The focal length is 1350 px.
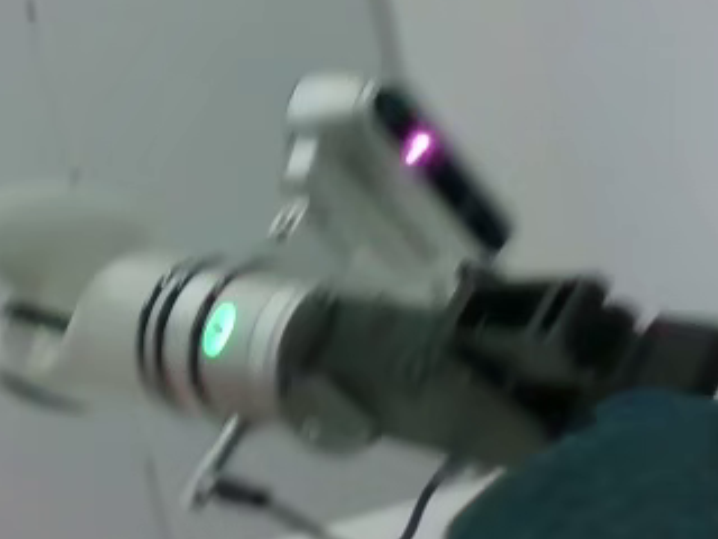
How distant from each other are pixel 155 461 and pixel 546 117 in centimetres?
66.1

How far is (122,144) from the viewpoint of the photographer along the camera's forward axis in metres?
1.444

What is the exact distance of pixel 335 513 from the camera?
1561 mm

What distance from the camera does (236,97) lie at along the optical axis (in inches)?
57.03

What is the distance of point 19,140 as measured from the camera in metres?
1.430

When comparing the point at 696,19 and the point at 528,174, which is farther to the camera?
the point at 528,174

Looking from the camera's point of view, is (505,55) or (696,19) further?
(505,55)

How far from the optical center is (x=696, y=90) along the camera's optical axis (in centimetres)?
88.2

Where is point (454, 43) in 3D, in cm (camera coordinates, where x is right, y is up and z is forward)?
(8.5, 20.2, 122.9)

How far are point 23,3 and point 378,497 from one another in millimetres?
675

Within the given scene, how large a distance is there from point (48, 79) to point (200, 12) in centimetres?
17.7

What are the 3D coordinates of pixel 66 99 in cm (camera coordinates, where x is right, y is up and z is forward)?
(-31.1, 18.1, 142.7)

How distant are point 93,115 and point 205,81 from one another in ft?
0.411

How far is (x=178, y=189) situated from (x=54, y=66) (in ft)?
0.606

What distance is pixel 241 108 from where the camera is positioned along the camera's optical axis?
1452 millimetres

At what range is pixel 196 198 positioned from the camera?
1.466 meters

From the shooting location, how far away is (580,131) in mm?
1049

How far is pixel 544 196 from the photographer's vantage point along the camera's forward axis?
45.31 inches

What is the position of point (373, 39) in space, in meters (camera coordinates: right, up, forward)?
(0.015, 0.245, 1.453)

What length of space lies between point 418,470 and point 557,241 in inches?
19.24
